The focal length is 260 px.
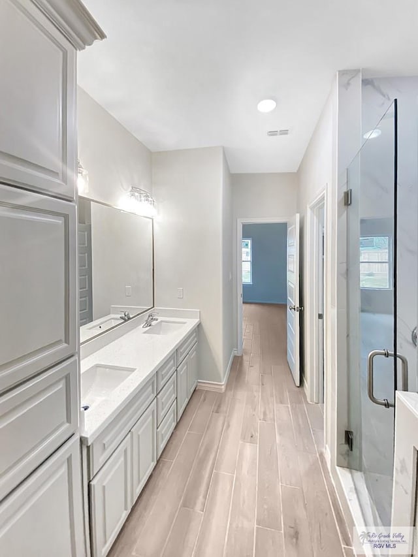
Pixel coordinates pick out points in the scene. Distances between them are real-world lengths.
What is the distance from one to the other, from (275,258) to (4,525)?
8151 mm

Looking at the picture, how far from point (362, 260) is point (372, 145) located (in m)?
0.70

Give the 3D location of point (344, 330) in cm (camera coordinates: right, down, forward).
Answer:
(93, 35, 176)

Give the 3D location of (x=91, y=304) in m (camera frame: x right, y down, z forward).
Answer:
(-0.92, 0.20, 2.01)

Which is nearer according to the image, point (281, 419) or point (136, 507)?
point (136, 507)

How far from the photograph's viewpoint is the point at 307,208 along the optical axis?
2811 mm

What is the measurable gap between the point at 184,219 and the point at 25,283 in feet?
7.35

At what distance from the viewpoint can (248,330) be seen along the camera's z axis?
5445mm

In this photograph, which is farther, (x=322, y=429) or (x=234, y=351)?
(x=234, y=351)

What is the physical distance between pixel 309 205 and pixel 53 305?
2487 mm

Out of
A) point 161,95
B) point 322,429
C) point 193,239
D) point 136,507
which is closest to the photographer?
point 136,507

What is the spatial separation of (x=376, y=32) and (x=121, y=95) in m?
1.65

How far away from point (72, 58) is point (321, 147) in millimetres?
1905

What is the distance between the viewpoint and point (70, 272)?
40.6 inches

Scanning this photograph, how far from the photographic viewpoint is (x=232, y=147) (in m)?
2.86

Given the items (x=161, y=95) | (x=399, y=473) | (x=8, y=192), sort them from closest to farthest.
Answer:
(x=8, y=192)
(x=399, y=473)
(x=161, y=95)

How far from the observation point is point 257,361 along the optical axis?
12.7ft

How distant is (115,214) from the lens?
232 cm

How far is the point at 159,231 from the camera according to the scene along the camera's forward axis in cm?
302

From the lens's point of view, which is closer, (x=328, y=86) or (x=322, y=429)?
(x=328, y=86)

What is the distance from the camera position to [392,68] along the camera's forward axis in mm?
1663

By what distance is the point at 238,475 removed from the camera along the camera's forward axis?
184 cm

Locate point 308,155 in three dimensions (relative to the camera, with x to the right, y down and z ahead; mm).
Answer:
(1076, -1327, 2771)
